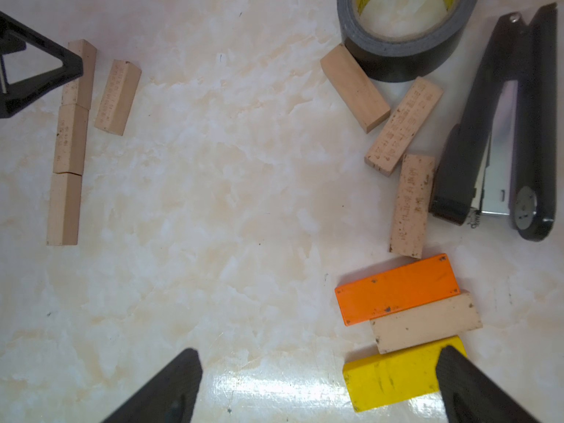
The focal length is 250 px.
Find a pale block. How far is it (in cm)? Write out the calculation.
Pixel: (426, 322)
Opposite edges: (376, 339), (475, 307)
Apparent span = √((475 − 376)² + (339 − 307)²) = 104 px
Real span ≈ 7.4 cm
Depth = focal length × real span / apparent span = 250 × 7.4 / 104 = 17.8 cm
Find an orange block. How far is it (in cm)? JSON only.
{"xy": [397, 287], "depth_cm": 19.0}
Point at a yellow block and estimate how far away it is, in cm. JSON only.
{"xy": [388, 376], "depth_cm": 18.4}
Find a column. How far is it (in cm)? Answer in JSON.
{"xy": [67, 145], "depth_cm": 28.0}
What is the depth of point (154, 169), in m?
0.268
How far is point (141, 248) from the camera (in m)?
0.262
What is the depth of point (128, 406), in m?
0.067
